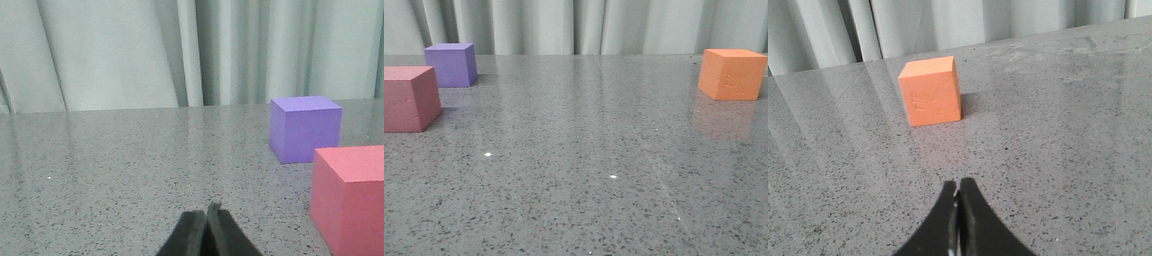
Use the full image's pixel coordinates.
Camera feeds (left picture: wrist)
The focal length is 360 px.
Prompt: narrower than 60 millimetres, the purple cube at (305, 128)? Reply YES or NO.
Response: NO

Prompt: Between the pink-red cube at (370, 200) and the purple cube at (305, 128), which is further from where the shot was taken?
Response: purple cube

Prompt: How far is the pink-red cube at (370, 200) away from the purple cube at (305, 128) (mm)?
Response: 162

